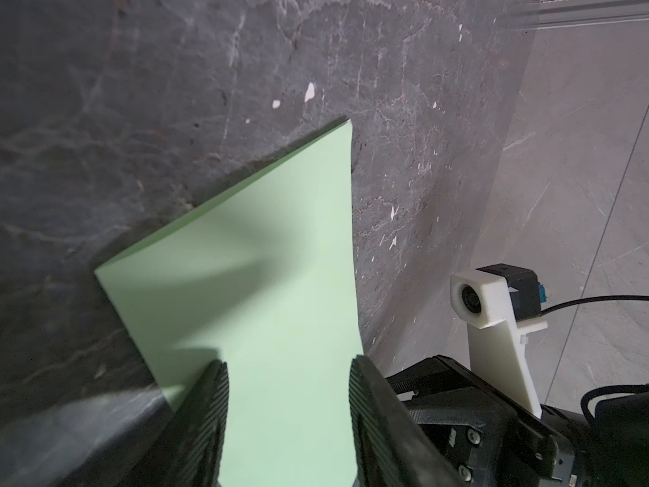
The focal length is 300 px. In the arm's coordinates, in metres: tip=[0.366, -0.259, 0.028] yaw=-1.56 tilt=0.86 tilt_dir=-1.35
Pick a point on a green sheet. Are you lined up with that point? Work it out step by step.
Green sheet: pixel (234, 285)
Where the gripper would land if lowered vertically: (249, 352)
Error right in the picture ≈ -0.006 m
Error up in the picture ≈ 0.028 m
Picture right, in the arm's axes = (cos(yaw), sin(yaw)) = (cos(-1.56), sin(-1.56)) = (0.011, -1.000)
Picture up, in the arm's axes = (-sin(yaw), cos(yaw)) = (1.000, 0.011)
Move = error right × picture right + error up × picture up = -0.006 × (0.011, -1.000) + 0.028 × (1.000, 0.011) = (0.028, 0.006) m
New position = tip + move = (0.366, -0.259) + (0.028, 0.006) = (0.394, -0.253) m
Distance to move = √(0.028² + 0.006²) = 0.029 m
Lined up (within 0.02 m)? 0.029 ≥ 0.02, so no
